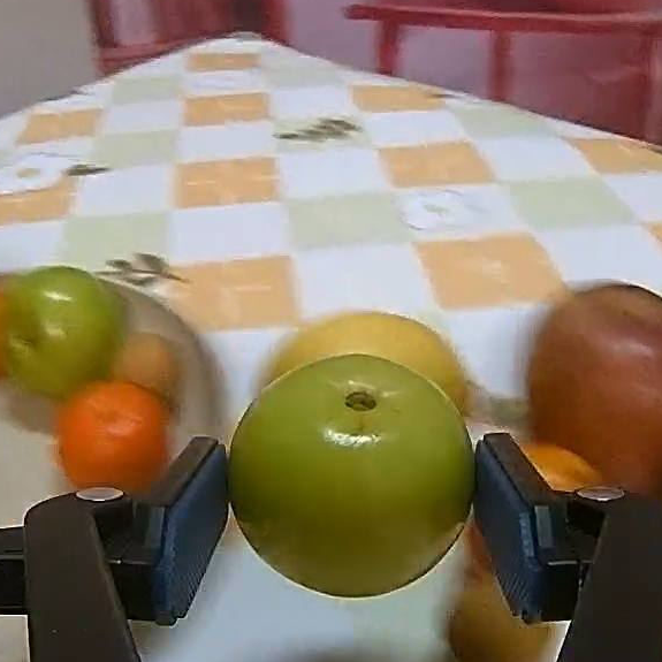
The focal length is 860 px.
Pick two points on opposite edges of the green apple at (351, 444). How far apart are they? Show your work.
True span ≈ 4.0 cm
Endpoints: (351, 356), (351, 598)
Span in the image = 598 − 356 = 242 px
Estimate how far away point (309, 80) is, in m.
0.59
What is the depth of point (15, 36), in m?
1.15
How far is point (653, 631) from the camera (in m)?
0.07
